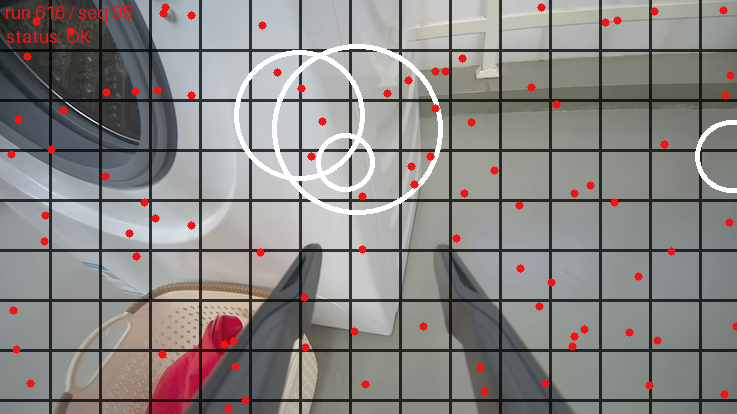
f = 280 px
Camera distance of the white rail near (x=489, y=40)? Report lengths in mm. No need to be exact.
958 millimeters
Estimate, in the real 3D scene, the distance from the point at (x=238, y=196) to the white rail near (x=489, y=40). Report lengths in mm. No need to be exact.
1077 millimeters
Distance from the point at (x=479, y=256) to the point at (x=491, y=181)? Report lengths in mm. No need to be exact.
249 millimeters
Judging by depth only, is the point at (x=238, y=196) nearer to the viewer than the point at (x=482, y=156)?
yes
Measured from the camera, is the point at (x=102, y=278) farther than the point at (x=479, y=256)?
yes
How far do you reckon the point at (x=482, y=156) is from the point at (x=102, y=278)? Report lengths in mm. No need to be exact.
1076 millimeters
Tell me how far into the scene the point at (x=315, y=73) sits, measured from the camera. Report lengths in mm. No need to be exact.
179 millimeters
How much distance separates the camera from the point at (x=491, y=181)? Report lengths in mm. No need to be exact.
713 millimeters
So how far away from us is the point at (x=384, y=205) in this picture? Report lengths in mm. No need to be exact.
364 millimeters
